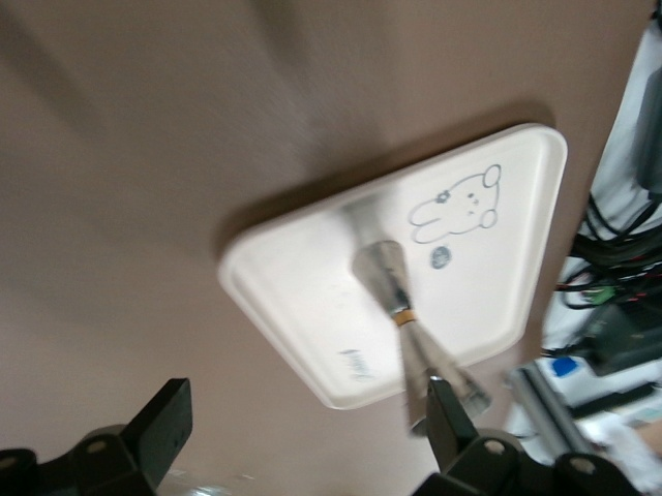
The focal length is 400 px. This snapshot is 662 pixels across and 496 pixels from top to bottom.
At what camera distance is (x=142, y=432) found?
115mm

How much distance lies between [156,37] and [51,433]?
0.356 metres

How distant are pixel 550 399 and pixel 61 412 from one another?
53.1 cm

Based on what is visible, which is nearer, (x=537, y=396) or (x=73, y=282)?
(x=73, y=282)

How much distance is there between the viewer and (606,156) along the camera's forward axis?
11.27 inches

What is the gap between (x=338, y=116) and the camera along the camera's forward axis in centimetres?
19.6

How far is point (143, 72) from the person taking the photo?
15.8cm

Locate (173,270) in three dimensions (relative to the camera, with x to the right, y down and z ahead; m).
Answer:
(-0.097, 0.011, 0.242)

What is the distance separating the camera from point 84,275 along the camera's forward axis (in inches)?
8.91

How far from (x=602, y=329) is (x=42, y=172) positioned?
0.560 metres

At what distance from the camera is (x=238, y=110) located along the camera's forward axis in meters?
0.180

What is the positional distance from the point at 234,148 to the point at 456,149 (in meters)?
0.125

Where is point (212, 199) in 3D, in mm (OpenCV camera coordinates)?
(-64, -28, 212)

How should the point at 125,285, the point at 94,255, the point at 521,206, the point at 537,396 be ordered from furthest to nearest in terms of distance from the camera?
the point at 537,396 → the point at 521,206 → the point at 125,285 → the point at 94,255

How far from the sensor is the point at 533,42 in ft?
0.639

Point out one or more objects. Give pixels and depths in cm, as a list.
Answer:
- tray [299,301]: 29.6 cm
- cup [381,272]: 27.3 cm

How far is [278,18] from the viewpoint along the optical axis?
0.515 feet

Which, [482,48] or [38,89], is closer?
[38,89]
